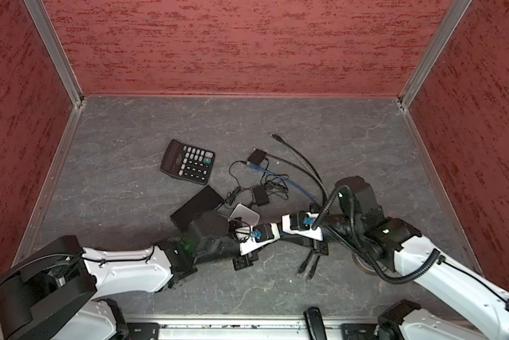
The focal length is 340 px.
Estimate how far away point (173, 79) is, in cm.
122.2
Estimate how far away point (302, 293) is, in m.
0.826
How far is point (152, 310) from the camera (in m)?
0.800
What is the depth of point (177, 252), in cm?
65.7
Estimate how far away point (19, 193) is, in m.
0.941
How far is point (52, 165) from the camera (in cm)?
110.4
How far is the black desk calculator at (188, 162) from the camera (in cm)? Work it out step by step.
Real size ≈ 15.4 cm
Opposite edges: (163, 154), (213, 169)
Apparent size = √((213 − 163)² + (169 − 154)²) = 52 px
Distance = focal length × real size ÷ apparent size = 340 × 15.4 ÷ 52 = 100.7 cm
